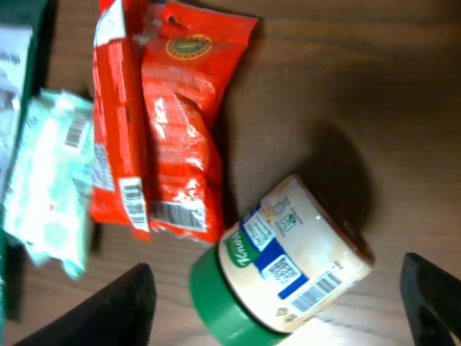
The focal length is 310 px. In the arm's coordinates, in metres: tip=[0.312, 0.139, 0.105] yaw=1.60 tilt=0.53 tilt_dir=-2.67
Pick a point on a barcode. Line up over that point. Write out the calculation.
Barcode: pixel (328, 282)
Going straight down, the gripper lands at: (296, 253)
Offset right in the image: about 0.015 m
Offset up in the image: about -0.013 m
Image right, in the arm's axes = (cos(yaw), sin(yaw)) = (cos(1.60), sin(1.60)) = (-0.029, 1.000)
Image up, in the arm's axes = (-sin(yaw), cos(yaw)) = (-1.000, -0.029)
Move = offset right * image right + offset up * image up = 0.015 * (-0.029, 1.000) + (-0.013) * (-1.000, -0.029) = (0.013, 0.015) m
Goal = tip + move = (0.312, 0.139) + (0.013, 0.015) = (0.325, 0.154) m
Length of the move = sqrt(0.013^2 + 0.015^2) = 0.01985 m
Lined up before moving (within 0.02 m)? 0.01985 < 0.02, so yes
